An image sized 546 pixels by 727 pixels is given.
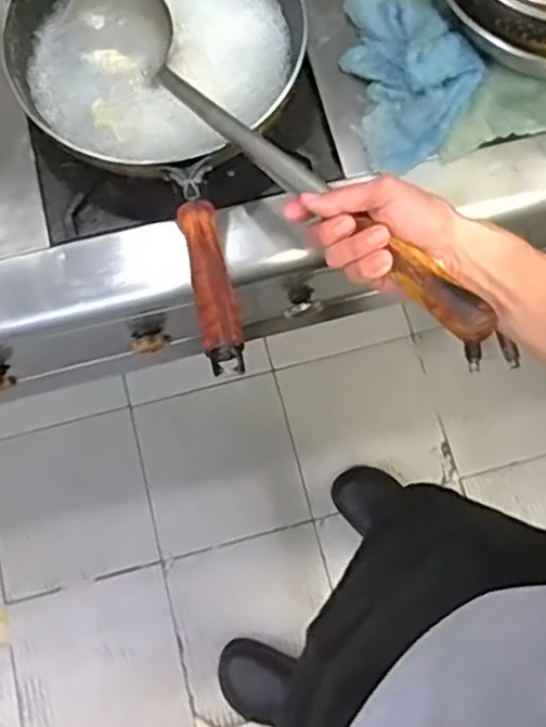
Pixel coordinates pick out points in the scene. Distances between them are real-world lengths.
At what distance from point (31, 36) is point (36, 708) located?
3.921 ft

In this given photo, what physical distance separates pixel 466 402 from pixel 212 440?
52.1 centimetres

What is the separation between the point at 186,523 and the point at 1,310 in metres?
0.785

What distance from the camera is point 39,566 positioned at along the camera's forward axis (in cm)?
141.7

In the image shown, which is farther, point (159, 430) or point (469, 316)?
point (159, 430)

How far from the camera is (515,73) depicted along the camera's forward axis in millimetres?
716

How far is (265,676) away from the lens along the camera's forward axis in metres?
1.323

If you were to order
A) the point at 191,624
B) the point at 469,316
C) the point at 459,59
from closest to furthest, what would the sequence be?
the point at 469,316 → the point at 459,59 → the point at 191,624

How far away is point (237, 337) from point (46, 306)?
0.300 meters

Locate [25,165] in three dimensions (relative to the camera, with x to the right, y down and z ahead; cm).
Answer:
(-25.6, -20.5, 70.8)

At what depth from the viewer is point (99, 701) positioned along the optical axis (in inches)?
54.74

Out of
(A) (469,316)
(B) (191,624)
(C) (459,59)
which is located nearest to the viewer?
(A) (469,316)

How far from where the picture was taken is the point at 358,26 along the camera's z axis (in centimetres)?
73.1

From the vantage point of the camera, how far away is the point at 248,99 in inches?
25.71

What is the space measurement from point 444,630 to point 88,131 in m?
0.511

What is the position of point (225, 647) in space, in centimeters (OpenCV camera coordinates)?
(-8.6, 50.3, 135.5)

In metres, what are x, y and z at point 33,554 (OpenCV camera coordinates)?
(-0.464, 0.361, 1.419)

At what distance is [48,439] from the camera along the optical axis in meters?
1.431

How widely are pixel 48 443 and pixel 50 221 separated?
2.703 ft

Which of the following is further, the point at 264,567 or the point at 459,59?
the point at 264,567

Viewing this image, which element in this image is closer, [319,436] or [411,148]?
[411,148]

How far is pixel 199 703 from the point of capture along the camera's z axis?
54.85 inches

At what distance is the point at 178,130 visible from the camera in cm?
65.0
